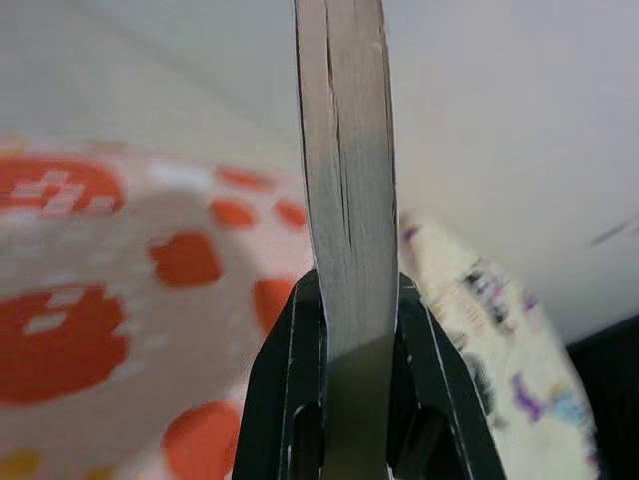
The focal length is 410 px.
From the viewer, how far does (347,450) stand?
7.6cm

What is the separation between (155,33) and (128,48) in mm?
68

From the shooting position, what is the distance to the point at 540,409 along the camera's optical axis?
0.815 m

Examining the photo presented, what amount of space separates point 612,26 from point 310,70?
3.157ft

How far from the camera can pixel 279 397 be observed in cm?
6.4

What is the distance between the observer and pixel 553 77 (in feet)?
2.635

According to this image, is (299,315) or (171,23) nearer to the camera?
(299,315)

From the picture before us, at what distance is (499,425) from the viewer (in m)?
0.707

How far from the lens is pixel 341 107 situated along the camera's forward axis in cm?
7.9

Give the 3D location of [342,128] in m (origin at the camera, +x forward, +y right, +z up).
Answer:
(0.079, 0.004, 0.021)

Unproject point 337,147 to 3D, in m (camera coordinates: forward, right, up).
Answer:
(0.079, 0.003, 0.017)

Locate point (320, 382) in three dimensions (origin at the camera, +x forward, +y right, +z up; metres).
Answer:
(0.066, 0.000, -0.024)

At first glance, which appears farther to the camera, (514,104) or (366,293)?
(514,104)

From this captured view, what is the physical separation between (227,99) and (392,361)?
85.7 cm

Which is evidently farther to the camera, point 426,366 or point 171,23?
point 171,23

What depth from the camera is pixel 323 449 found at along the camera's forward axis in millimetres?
73

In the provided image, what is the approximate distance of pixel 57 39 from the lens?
0.779 m

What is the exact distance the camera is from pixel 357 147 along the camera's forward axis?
7.9 cm

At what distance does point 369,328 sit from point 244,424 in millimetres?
27

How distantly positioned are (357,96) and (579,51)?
927mm

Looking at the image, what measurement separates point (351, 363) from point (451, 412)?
1.9cm
